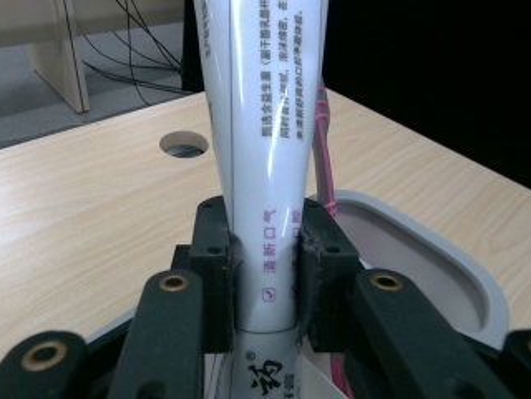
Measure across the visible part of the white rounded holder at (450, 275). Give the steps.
Real size ≈ 7.1 cm
Edges: (338, 202), (508, 325)
Size in pixels = √((508 − 338)² + (325 − 202)²) = 210 px
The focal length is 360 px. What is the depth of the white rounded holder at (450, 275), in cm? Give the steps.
Depth = focal length × real size ÷ size in pixels = 360 × 7.1 ÷ 210 = 12.2 cm
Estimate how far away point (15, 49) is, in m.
2.06
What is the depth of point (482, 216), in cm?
33.0
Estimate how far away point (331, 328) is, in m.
0.08
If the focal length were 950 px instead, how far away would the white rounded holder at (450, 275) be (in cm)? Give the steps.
Depth = focal length × real size ÷ size in pixels = 950 × 7.1 ÷ 210 = 32.1 cm
